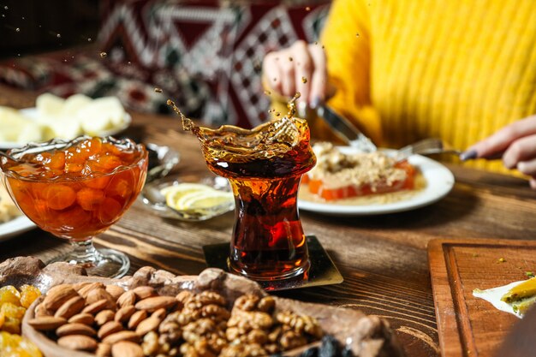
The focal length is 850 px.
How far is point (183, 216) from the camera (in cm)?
89.5
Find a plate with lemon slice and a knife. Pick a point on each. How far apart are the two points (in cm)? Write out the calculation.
Plate with lemon slice: at (189, 197), depth ≈ 92.1 cm
Knife: at (346, 129), depth ≈ 113.2 cm
Gap in the image plane ≈ 20.7 cm
Depth gap = 113.2 - 92.1 = 21.1 cm
Distance = sqrt(gap in the image plane^2 + depth gap^2) = sqrt(20.7^2 + 21.1^2) = 29.6 cm
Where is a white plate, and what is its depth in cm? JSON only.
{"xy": [416, 201], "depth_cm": 92.4}
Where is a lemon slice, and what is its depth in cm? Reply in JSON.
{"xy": [194, 197], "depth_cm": 92.0}
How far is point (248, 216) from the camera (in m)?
0.774
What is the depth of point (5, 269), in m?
0.713
